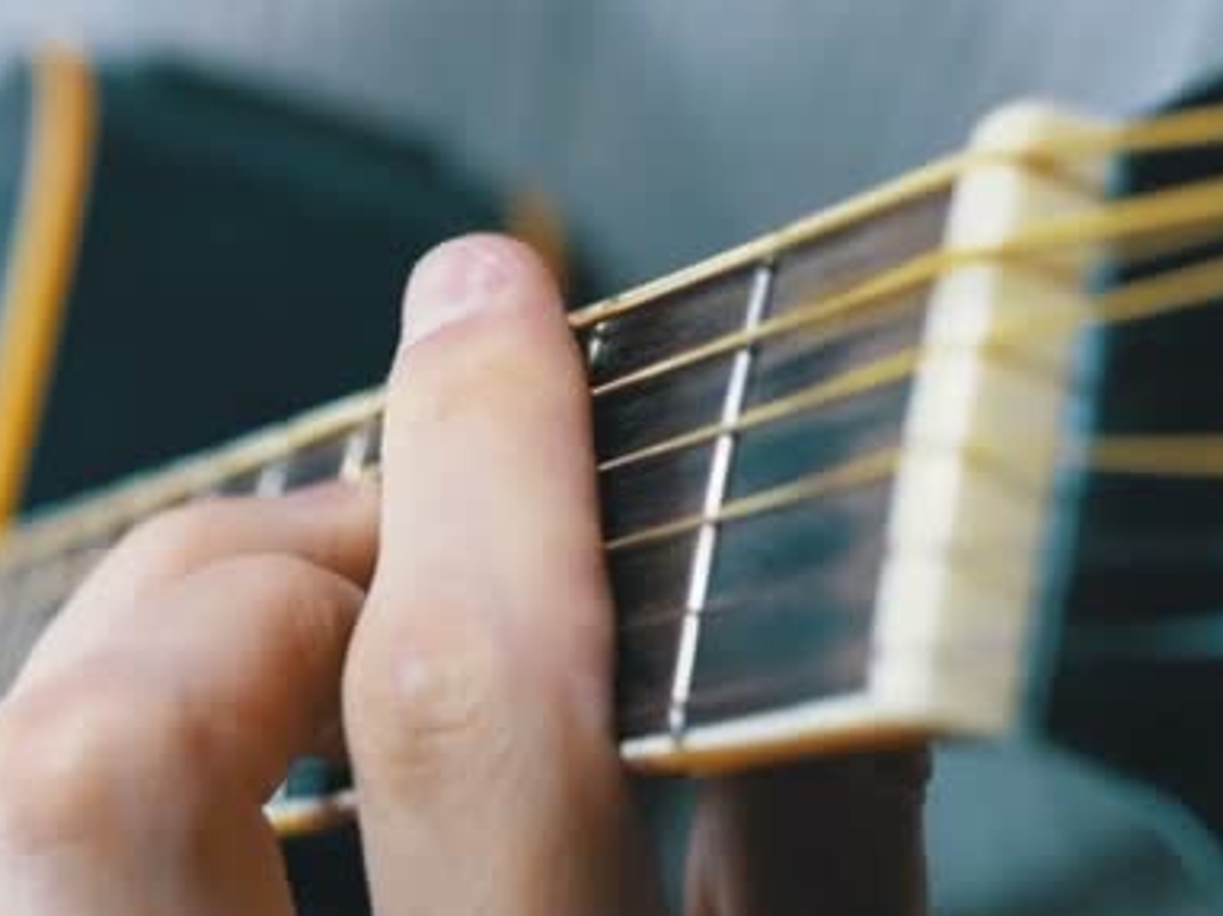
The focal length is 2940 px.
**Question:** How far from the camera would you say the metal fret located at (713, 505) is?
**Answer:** Approximately 26.4 cm.

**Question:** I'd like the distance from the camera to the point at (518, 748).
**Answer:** 26.2 cm from the camera.

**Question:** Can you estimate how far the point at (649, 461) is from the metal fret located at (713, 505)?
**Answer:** My estimate is 1.2 cm.

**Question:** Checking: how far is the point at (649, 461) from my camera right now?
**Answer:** It's roughly 27.5 cm from the lens.

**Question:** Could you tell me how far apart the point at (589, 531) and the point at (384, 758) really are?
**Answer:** roughly 2.8 cm

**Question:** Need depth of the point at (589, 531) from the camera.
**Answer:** Close to 27.2 cm.

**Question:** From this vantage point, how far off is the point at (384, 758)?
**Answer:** Around 26.7 cm.

